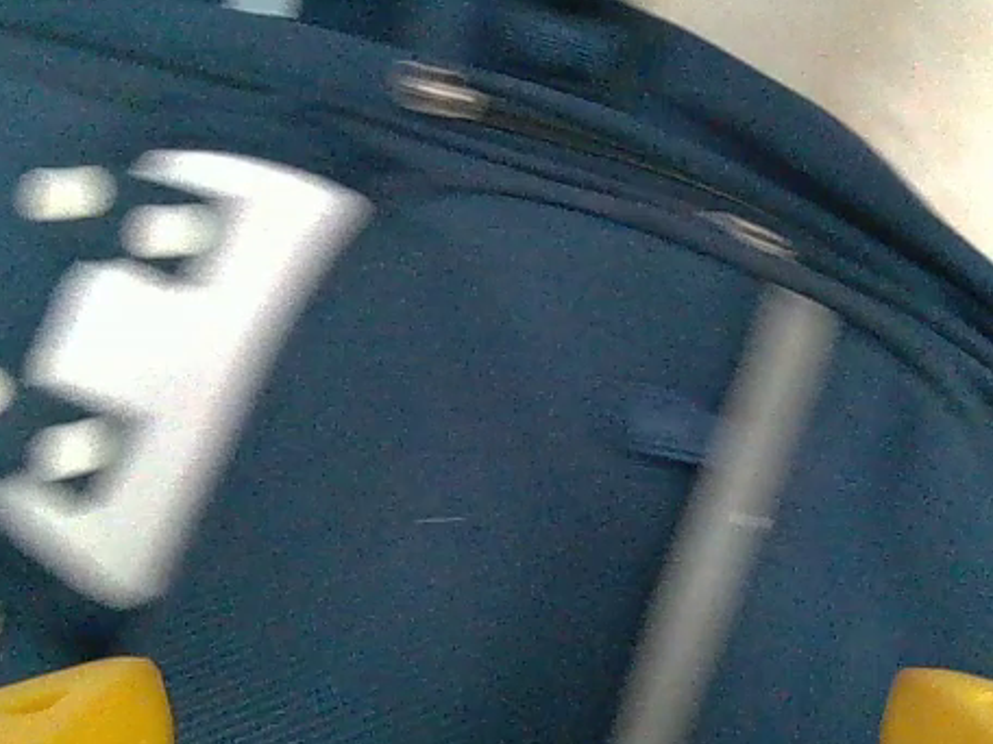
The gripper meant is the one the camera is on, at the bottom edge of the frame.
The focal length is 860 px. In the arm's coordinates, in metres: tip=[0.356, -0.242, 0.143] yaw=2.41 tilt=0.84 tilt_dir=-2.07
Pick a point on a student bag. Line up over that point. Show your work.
Student bag: pixel (488, 566)
Going straight down, the gripper lands at: (614, 715)
Gap right in the picture ≈ -0.025 m
Gap up in the picture ≈ 0.028 m
Picture right, in the arm's axes = (cos(yaw), sin(yaw)) = (cos(2.41), sin(2.41)) = (-0.744, 0.668)
Picture up, in the arm's axes = (-sin(yaw), cos(yaw)) = (-0.668, -0.744)
Move = gap right × picture right + gap up × picture up = -0.025 × (-0.744, 0.668) + 0.028 × (-0.668, -0.744) = (0.000, -0.038) m
New position = tip + move = (0.356, -0.242) + (0.000, -0.038) = (0.356, -0.280) m
Distance to move = √(0.000² + (-0.038)²) = 0.038 m
Lined up to begin with (within 0.02 m)? 0.038 ≥ 0.02, so no
